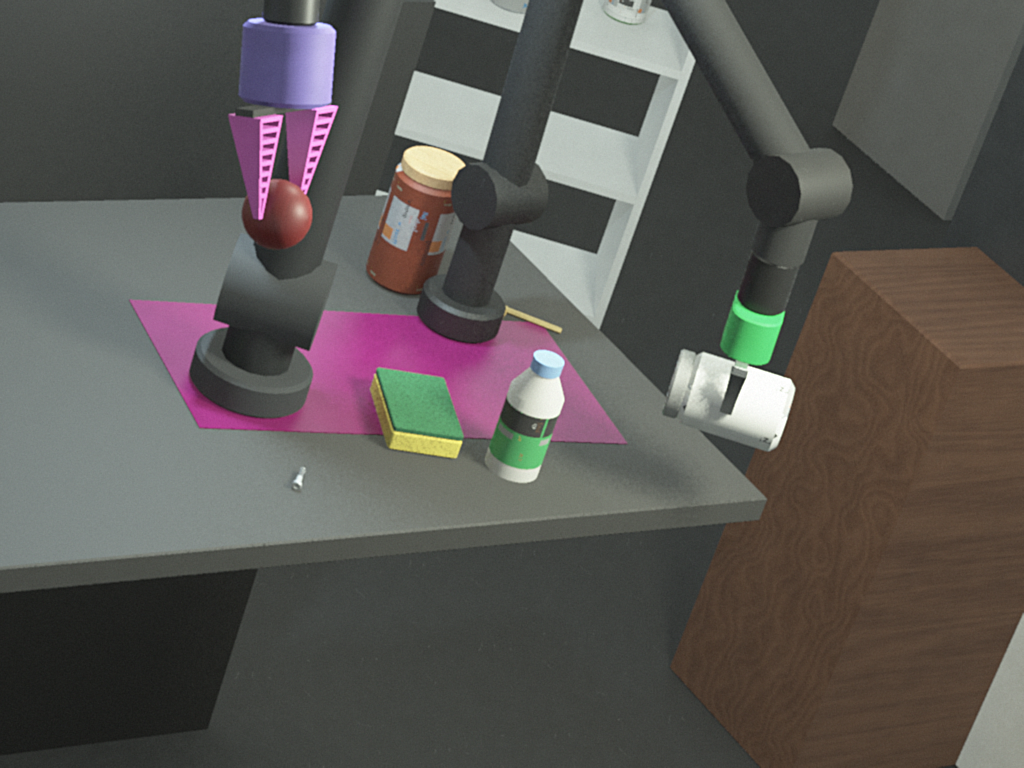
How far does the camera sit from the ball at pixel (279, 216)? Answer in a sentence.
The ball at pixel (279, 216) sits 2.68 metres from the camera.
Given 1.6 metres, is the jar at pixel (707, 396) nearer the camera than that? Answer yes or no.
no
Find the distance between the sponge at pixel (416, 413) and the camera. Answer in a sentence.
Relative to the camera, the sponge at pixel (416, 413) sits at a depth of 3.23 metres.
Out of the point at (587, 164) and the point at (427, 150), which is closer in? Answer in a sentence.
Looking at the point at (587, 164) and the point at (427, 150), the camera sits closer to the point at (427, 150).
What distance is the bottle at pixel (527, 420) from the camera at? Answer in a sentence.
The camera's distance to the bottle at pixel (527, 420) comes out to 3.20 metres.
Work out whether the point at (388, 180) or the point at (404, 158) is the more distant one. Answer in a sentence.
Between the point at (388, 180) and the point at (404, 158), the object deeper in the scene is the point at (388, 180).
